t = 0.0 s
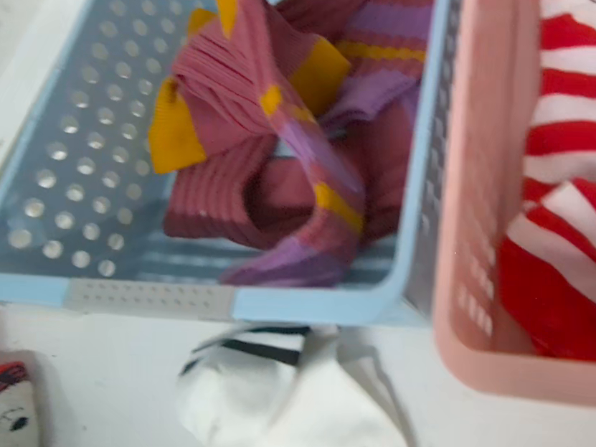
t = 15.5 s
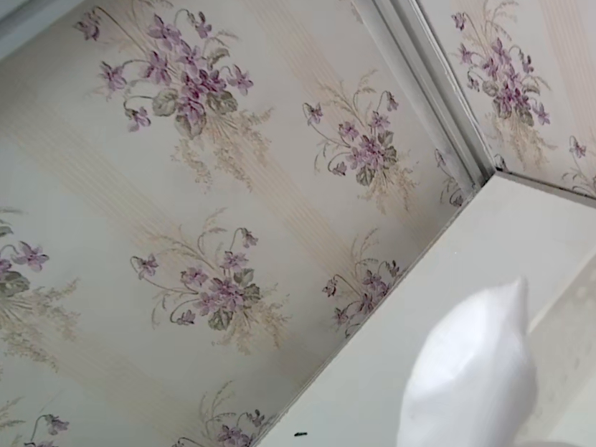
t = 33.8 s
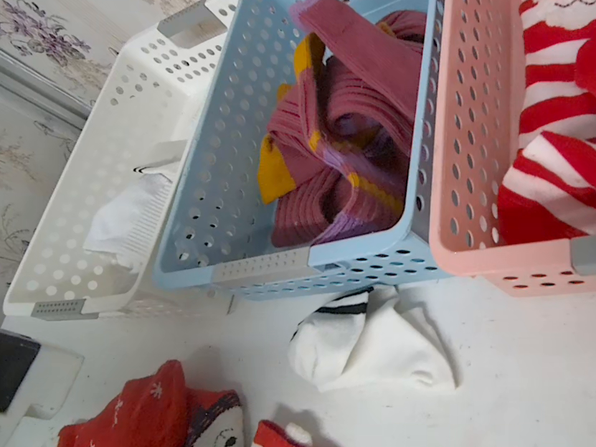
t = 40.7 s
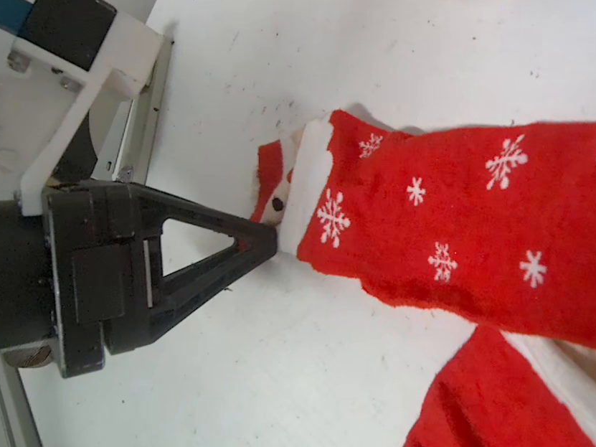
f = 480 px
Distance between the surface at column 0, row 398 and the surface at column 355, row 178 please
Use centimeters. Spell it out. forty-six centimetres
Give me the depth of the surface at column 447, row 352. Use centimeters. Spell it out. nineteen centimetres
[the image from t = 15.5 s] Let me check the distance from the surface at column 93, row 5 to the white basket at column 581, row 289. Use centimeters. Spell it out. forty-four centimetres
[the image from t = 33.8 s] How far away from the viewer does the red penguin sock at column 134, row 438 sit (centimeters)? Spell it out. thirty-nine centimetres
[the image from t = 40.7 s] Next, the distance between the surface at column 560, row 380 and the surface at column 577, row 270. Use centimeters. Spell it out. three centimetres
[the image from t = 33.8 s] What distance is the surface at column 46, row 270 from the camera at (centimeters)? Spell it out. fifty-four centimetres
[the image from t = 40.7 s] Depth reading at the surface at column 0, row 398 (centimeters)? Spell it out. fifty-five centimetres
